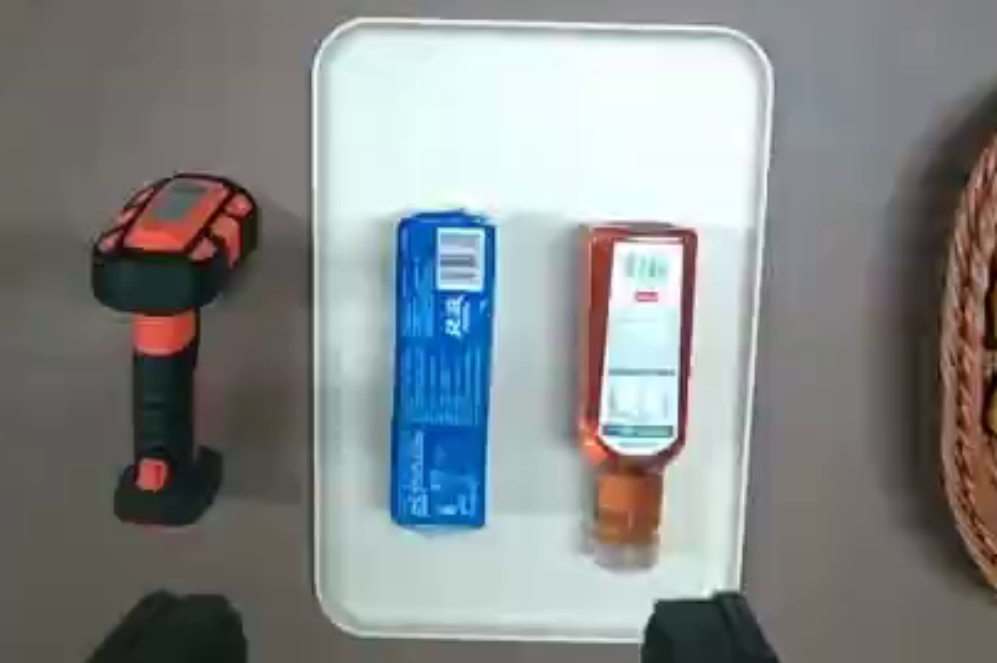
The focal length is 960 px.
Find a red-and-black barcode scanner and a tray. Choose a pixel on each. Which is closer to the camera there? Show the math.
Red-and-black barcode scanner: at (166, 258), depth ~ 49.2 cm
Tray: at (552, 127), depth ~ 56.4 cm
Comparison: 49.2 < 56.4
Answer: red-and-black barcode scanner
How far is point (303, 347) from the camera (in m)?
0.59
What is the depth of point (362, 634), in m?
0.62
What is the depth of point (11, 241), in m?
0.58
